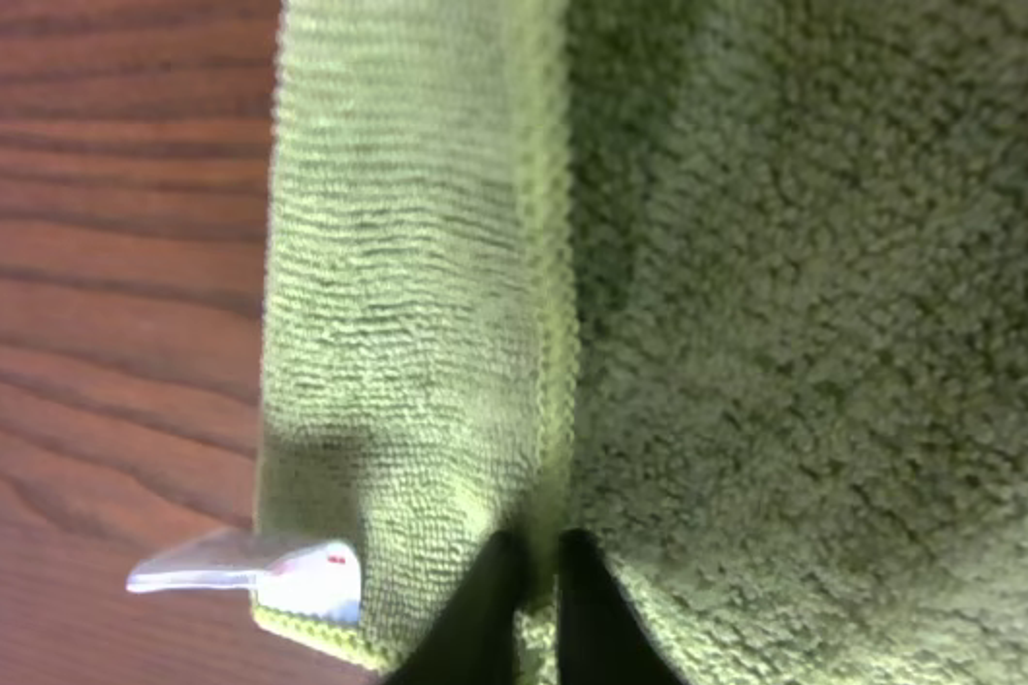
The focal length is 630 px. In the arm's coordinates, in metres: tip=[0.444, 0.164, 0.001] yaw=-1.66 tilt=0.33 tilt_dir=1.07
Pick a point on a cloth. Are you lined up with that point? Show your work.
Cloth: at (864, 233)
Spot straight below the gripper: (554, 539)
Gap right in the picture ≈ 0.039 m
Gap up in the picture ≈ 0.053 m
Picture right, in the arm's axes = (cos(yaw), sin(yaw)) = (cos(-1.66), sin(-1.66)) = (-0.089, -0.996)
Picture up, in the arm's axes = (-sin(yaw), cos(yaw)) = (0.996, -0.089)
Move = gap right × picture right + gap up × picture up = 0.039 × (-0.089, -0.996) + 0.053 × (0.996, -0.089) = (0.049, -0.044) m
New position = tip + move = (0.444, 0.164) + (0.049, -0.044) = (0.493, 0.120) m
Distance to move = √(0.049² + (-0.044)²) = 0.066 m
Lined up (within 0.02 m)? 0.066 ≥ 0.02, so no
